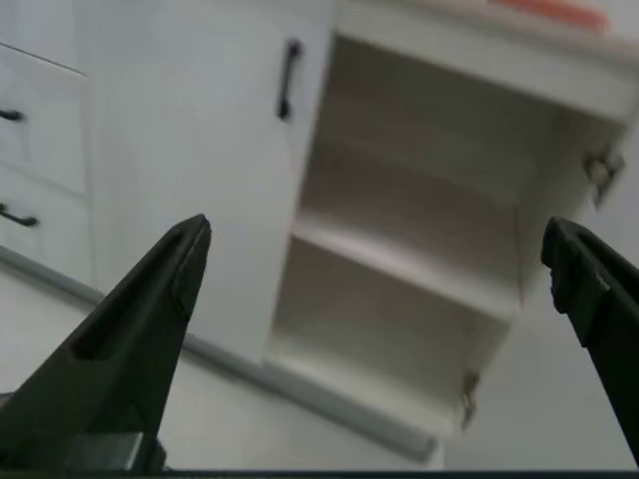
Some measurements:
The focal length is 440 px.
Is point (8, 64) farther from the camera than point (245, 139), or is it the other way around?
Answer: point (8, 64)
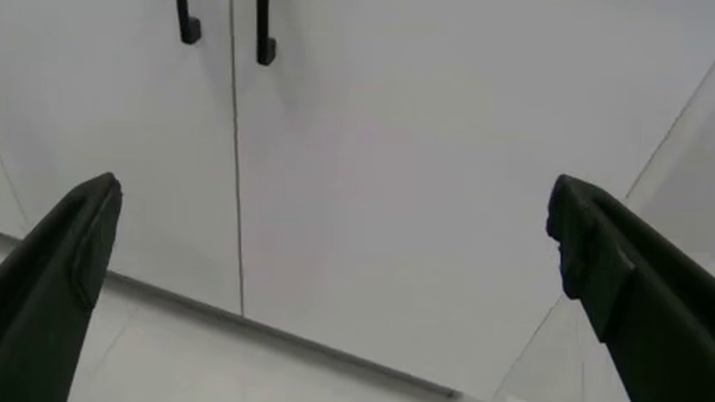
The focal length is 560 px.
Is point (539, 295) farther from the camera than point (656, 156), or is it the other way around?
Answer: point (539, 295)
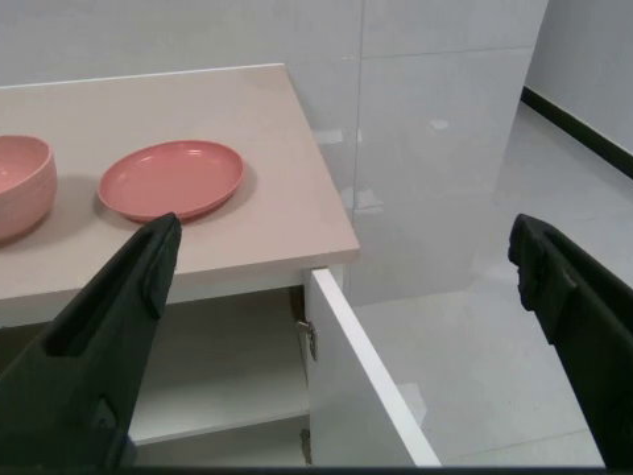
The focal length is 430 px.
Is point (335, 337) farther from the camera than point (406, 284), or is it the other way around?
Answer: point (406, 284)
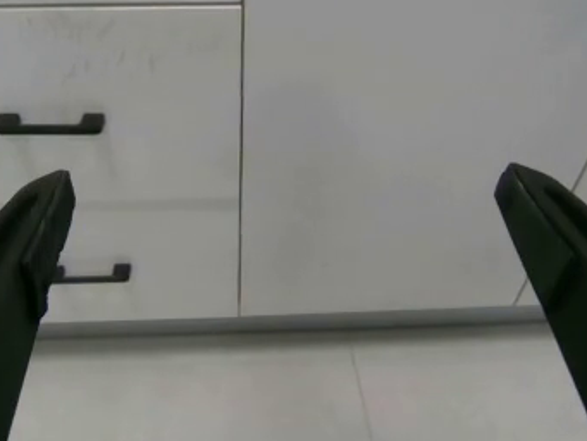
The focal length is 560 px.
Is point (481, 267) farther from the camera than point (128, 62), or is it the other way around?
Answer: point (481, 267)
